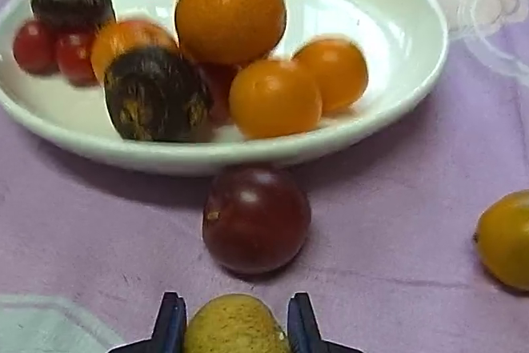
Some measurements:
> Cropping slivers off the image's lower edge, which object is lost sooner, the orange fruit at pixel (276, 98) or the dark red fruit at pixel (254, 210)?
the dark red fruit
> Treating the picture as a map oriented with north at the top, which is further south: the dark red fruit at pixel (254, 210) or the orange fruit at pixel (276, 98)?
the dark red fruit
